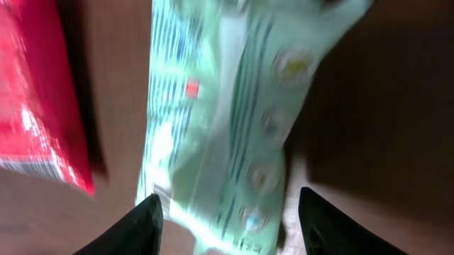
### In which lateral direction, left or right, does the red snack bag located at <43, 145> sit relative to the gripper?
left

### The wipes packet located at <229, 91>: lateral and vertical shift needed to align the TCP? [centimeters]
right 0.2 cm, up 4.6 cm

### What is the depth gap between the gripper fingertips and the barcode located at <43, 169>, along the approach direction only? [centimeters]
4.1 cm

